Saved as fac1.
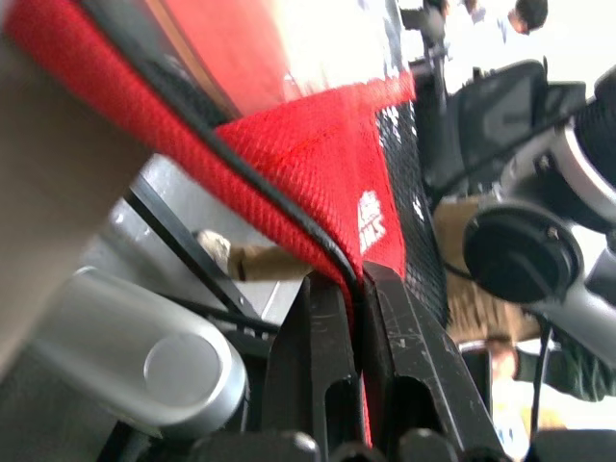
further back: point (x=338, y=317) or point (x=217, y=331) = Point (x=217, y=331)
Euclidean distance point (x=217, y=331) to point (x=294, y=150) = 31 cm
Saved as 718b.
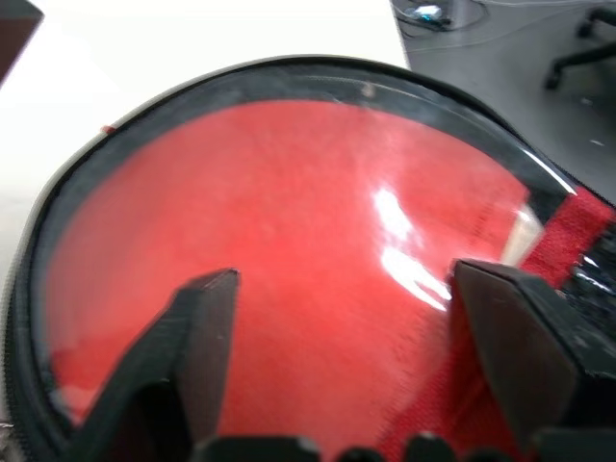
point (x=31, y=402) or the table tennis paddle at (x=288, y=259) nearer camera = Point (x=31, y=402)
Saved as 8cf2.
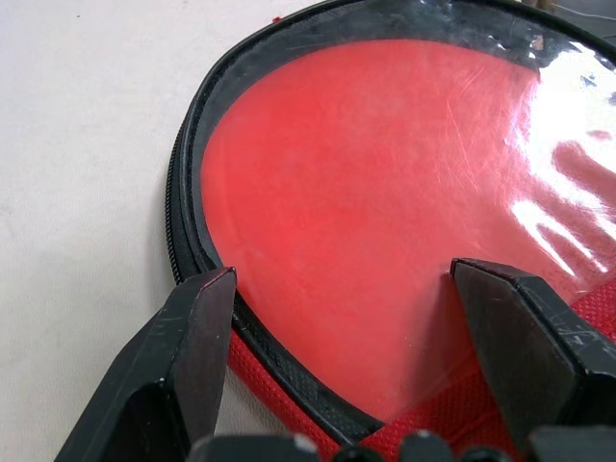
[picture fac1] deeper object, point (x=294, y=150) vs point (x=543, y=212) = Point (x=543, y=212)
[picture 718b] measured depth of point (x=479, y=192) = 12 cm
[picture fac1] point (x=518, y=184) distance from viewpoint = 22 cm
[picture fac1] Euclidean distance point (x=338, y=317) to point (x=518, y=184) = 20 cm
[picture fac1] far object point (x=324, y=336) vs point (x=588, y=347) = Point (x=588, y=347)
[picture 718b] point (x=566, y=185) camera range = 12 cm
